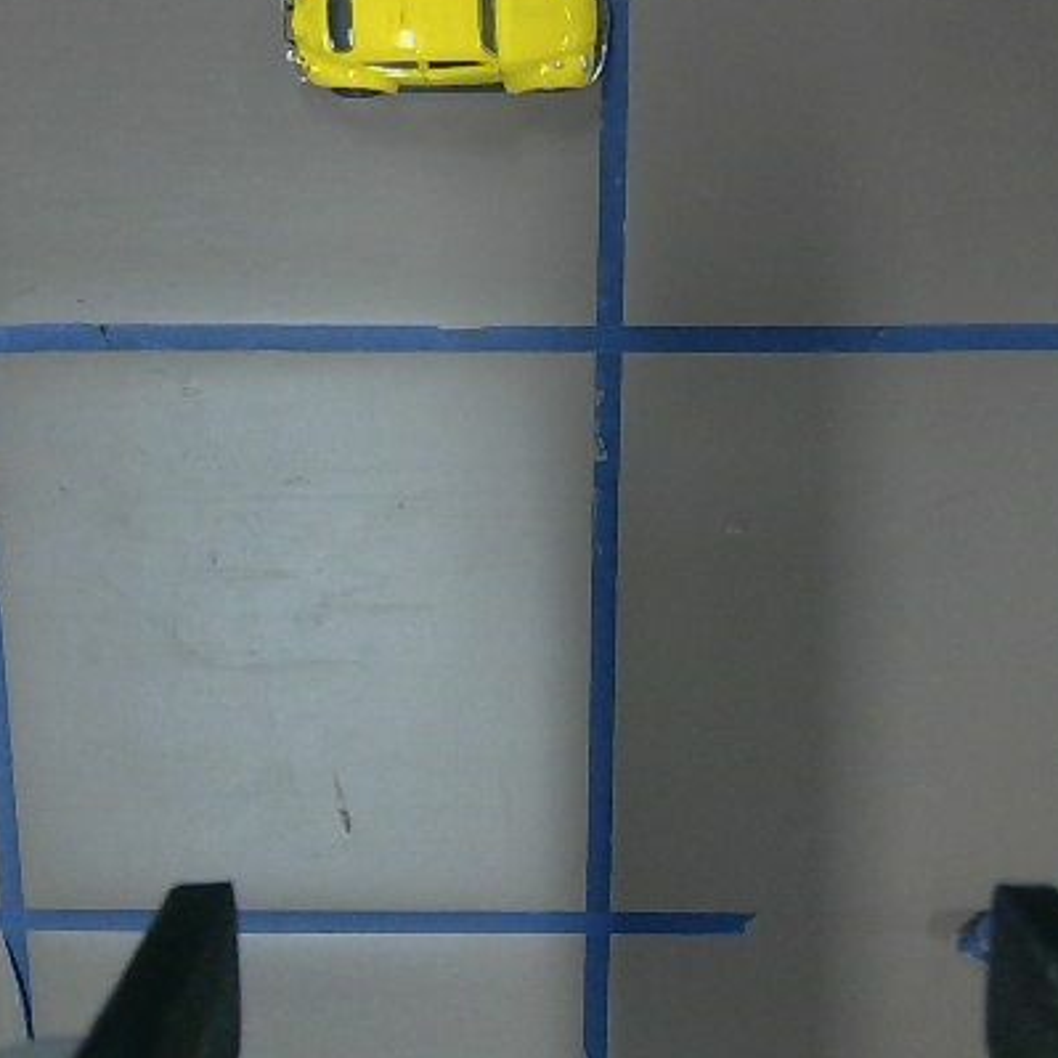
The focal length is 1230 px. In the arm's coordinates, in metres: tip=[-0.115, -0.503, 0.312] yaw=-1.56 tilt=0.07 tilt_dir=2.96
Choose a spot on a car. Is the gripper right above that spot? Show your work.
Car: pixel (375, 19)
Where the gripper would land: (551, 481)
Gap right in the picture ~ -0.060 m
Gap up in the picture ~ 0.165 m
Picture right, in the arm's axes = (cos(yaw), sin(yaw)) = (cos(-1.56), sin(-1.56)) = (0.011, -1.000)
Picture up, in the arm's axes = (-sin(yaw), cos(yaw)) = (1.000, 0.011)
Move = gap right * picture right + gap up * picture up = -0.060 * (0.011, -1.000) + 0.165 * (1.000, 0.011) = (0.164, 0.062) m
Goal = tip + move = (-0.115, -0.503) + (0.164, 0.062) = (0.049, -0.441) m
Distance to move = sqrt(0.164**2 + 0.062**2) = 0.175 m
Lined up (within 0.02 m)? 0.175 >= 0.02, so no
